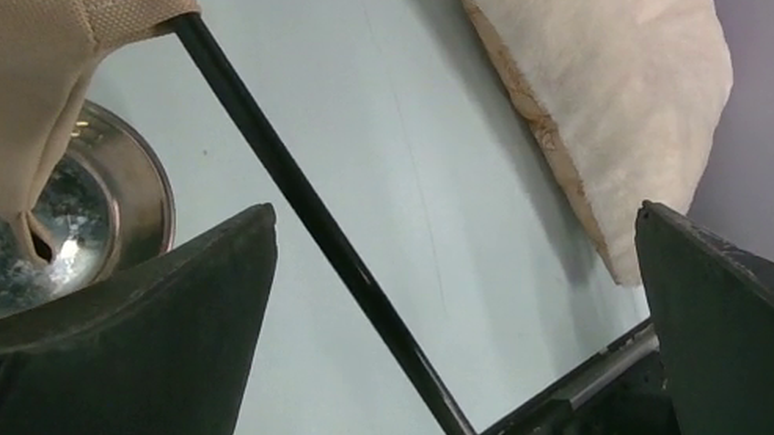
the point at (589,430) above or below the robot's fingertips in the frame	Below.
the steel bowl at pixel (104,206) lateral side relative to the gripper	Left.
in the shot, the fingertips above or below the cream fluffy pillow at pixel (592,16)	Below.
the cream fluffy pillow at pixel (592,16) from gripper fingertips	372 millimetres.
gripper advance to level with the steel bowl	91 millimetres.
